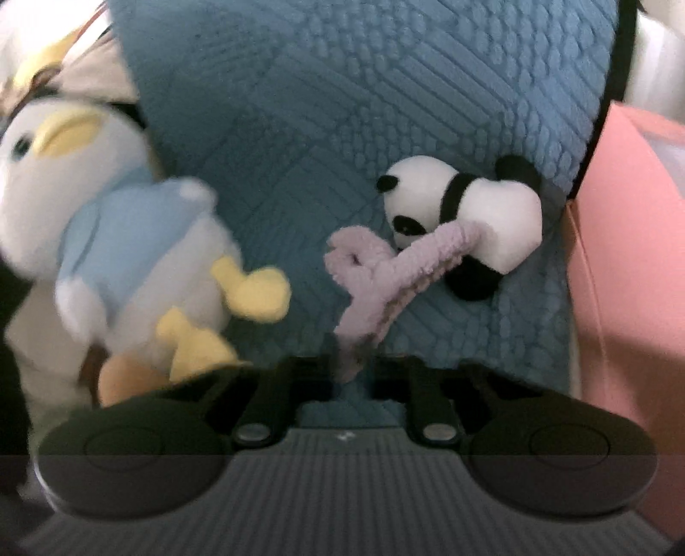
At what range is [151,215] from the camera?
6.03 inches

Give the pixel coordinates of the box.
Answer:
(633,278)

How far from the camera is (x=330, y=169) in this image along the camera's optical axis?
0.224 metres

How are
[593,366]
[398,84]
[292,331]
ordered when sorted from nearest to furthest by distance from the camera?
[593,366] → [398,84] → [292,331]

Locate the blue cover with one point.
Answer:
(343,107)

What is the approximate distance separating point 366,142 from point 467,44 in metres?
0.095

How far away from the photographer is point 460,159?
19.1 centimetres

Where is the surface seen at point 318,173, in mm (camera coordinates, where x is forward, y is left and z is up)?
(227, 20, 69)

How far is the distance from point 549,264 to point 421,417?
178mm

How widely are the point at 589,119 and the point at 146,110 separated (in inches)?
13.03

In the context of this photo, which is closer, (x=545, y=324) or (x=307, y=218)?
(x=545, y=324)

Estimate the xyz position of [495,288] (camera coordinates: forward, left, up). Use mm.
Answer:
(181, -91, -13)

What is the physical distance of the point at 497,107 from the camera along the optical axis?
0.153m

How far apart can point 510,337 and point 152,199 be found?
8.90 inches

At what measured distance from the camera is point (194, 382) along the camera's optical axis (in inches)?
2.85

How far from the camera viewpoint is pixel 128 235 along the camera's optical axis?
14.3cm

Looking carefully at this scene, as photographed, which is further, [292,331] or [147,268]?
[292,331]

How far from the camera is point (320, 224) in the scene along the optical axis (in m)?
0.241

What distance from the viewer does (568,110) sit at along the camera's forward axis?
13.1 centimetres
